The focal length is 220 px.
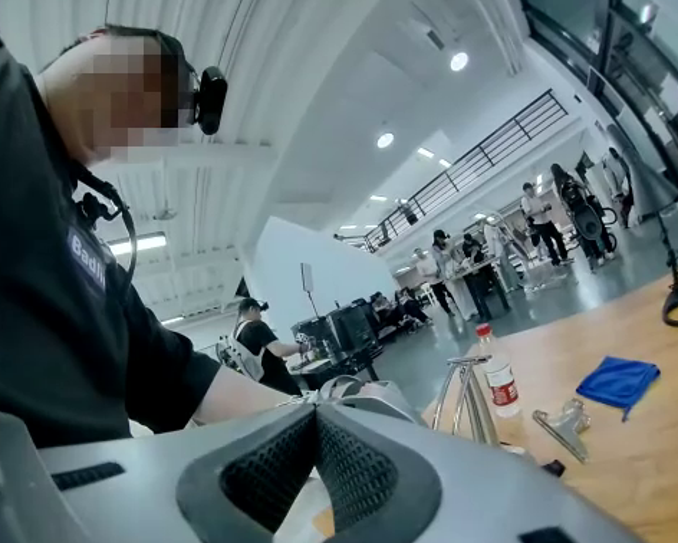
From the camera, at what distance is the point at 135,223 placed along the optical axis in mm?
1800

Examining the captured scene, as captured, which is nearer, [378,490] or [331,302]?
[378,490]

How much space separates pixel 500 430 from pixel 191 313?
4.59 m

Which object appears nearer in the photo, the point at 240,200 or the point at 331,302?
the point at 240,200

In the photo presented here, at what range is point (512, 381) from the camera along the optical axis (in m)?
0.36

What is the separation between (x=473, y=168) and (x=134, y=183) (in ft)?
19.82

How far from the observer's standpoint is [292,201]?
3.63 metres

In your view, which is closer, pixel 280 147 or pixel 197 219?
pixel 280 147

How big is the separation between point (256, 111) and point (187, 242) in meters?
1.91

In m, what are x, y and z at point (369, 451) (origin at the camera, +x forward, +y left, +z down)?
(0.060, -0.012, 0.062)

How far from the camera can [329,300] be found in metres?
3.58

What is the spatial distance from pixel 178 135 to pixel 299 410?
2161 millimetres

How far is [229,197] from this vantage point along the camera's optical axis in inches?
91.70

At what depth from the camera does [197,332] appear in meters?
3.53

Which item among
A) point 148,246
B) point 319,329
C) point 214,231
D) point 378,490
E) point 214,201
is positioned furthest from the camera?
point 319,329

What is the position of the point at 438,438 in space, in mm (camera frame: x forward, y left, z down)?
(62, -38, 59)

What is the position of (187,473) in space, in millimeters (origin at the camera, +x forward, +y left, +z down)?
(35, 41, 54)

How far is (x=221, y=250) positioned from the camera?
10.279ft

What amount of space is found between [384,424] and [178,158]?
2.09 m

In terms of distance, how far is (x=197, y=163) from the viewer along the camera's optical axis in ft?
5.08

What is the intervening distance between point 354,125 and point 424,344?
3240 millimetres

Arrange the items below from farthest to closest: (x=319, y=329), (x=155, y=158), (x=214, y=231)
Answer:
1. (x=319, y=329)
2. (x=214, y=231)
3. (x=155, y=158)

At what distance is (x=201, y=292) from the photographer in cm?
372.5
